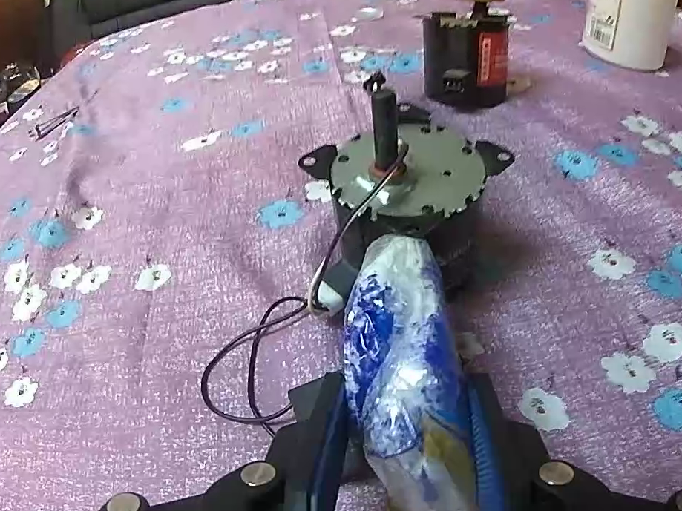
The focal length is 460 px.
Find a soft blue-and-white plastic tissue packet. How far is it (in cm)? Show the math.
Location: (402, 362)
Edge pixels: (349, 399), (463, 374)
Apparent size = √((463 - 349)² + (399 - 374)²) = 117 px
True size ≈ 2.7 cm
Depth = focal length · true size / apparent size = 460 · 2.7 / 117 = 10.6 cm
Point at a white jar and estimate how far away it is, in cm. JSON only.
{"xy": [632, 13], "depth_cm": 32.1}
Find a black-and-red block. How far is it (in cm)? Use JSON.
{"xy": [469, 58], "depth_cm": 26.3}
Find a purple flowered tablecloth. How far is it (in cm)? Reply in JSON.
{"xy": [150, 213], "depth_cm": 22.9}
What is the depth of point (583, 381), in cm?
15.9
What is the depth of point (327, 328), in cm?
17.5
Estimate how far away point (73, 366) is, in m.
0.16
